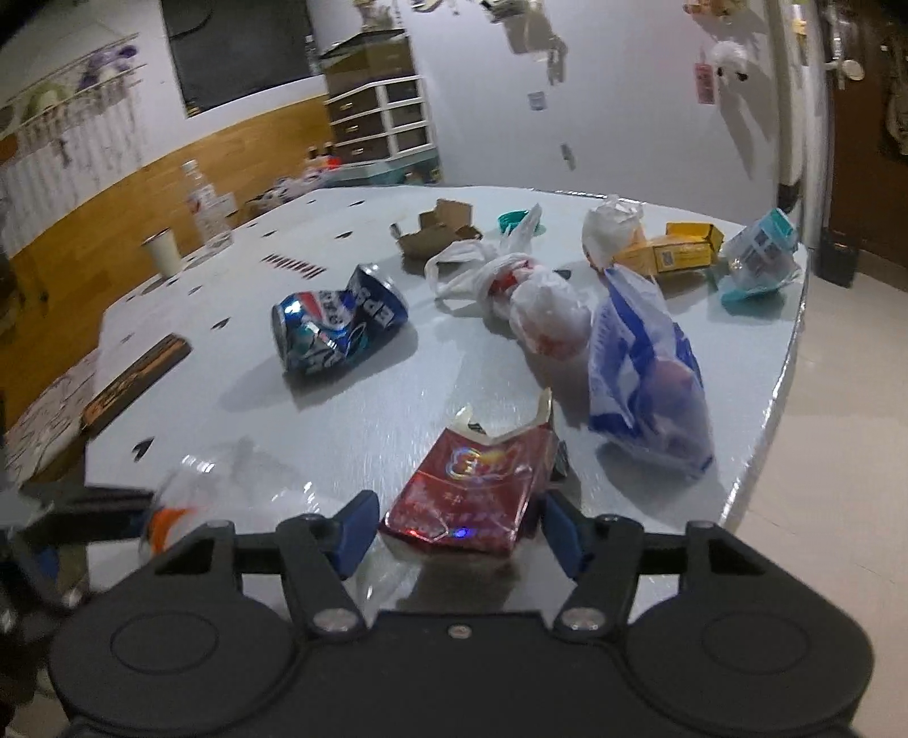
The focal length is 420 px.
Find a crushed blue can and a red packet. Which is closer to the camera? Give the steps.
Crushed blue can: at (319, 329), depth ~ 28.7 cm
Red packet: at (471, 493), depth ~ 12.9 cm
Compare the depths: 12.9 < 28.7
Answer: red packet
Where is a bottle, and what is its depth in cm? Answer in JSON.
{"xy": [209, 218], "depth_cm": 74.7}
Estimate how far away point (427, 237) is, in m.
0.403
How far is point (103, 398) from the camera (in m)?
0.362
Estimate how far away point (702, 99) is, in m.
0.664
